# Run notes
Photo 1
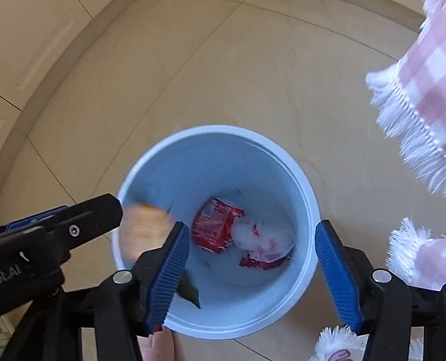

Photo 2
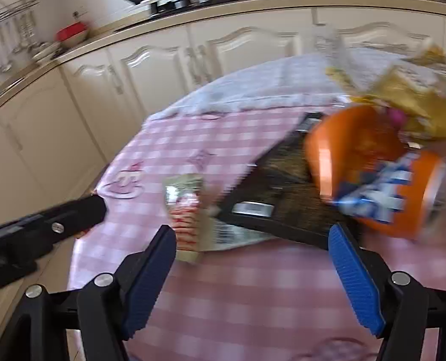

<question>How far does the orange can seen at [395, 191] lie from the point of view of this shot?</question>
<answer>111 mm</answer>
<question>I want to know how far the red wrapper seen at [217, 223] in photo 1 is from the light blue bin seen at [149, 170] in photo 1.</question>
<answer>209 mm</answer>
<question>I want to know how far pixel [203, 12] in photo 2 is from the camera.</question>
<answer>698 mm</answer>
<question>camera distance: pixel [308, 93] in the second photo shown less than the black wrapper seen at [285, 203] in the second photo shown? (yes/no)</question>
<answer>no</answer>
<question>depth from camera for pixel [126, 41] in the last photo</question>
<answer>866 mm</answer>
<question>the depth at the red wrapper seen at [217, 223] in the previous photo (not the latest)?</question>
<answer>494 mm</answer>
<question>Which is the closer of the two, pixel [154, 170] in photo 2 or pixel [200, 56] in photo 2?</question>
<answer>pixel [154, 170] in photo 2</answer>
